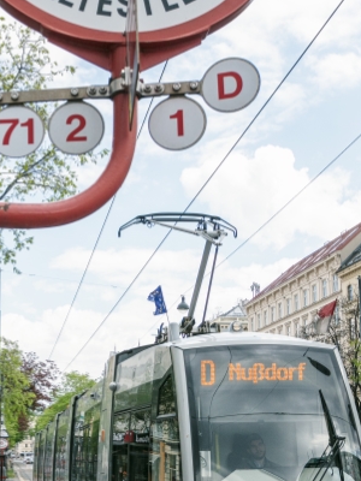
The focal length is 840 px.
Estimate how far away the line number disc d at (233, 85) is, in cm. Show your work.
Endpoints: (200, 85), (260, 85)
Real span ≈ 27.3 cm
Span in the image = 260 − 200 = 60 px
Depth = focal length × real span ÷ span in the image = 840 × 27.3 ÷ 60 = 382.2 cm
